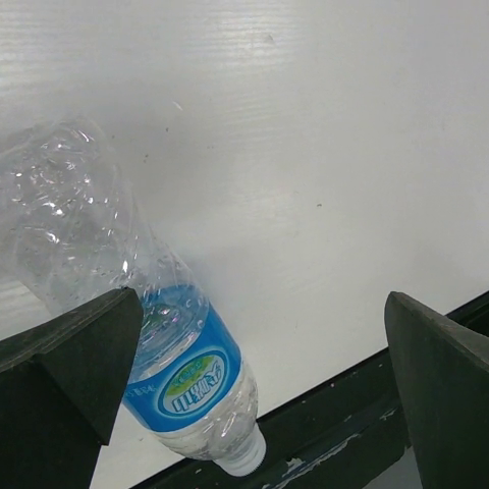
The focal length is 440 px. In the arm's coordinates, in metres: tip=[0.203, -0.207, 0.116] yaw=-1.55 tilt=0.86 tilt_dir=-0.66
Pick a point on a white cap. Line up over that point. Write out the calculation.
White cap: pixel (240, 464)
Where the gripper would land: (167, 248)
Offset right in the picture ≈ 0.033 m
Offset up in the picture ≈ -0.134 m
Picture right, in the arm's axes = (cos(yaw), sin(yaw)) = (cos(-1.55), sin(-1.55)) = (0.021, -1.000)
Picture up, in the arm's axes = (-sin(yaw), cos(yaw)) = (1.000, 0.021)
Move = offset right × picture right + offset up × picture up = 0.033 × (0.021, -1.000) + (-0.134) × (1.000, 0.021) = (-0.133, -0.036) m
Target = tip + move = (0.203, -0.207) + (-0.133, -0.036) = (0.070, -0.243) m
Length of the move = √((-0.133)² + (-0.036)²) = 0.138 m
Lined up before the move (within 0.02 m)? 0.138 ≥ 0.02, so no
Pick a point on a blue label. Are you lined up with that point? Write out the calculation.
Blue label: pixel (168, 399)
Where the gripper would land: (167, 248)
Offset right in the picture ≈ -0.014 m
Offset up in the picture ≈ -0.062 m
Picture right, in the arm's axes = (cos(yaw), sin(yaw)) = (cos(-1.55), sin(-1.55)) = (0.021, -1.000)
Picture up, in the arm's axes = (-sin(yaw), cos(yaw)) = (1.000, 0.021)
Move = offset right × picture right + offset up × picture up = -0.014 × (0.021, -1.000) + (-0.062) × (1.000, 0.021) = (-0.062, 0.013) m
Target = tip + move = (0.203, -0.207) + (-0.062, 0.013) = (0.141, -0.194) m
Length of the move = √((-0.062)² + 0.013²) = 0.063 m
Lined up (within 0.02 m)? 0.063 ≥ 0.02, so no
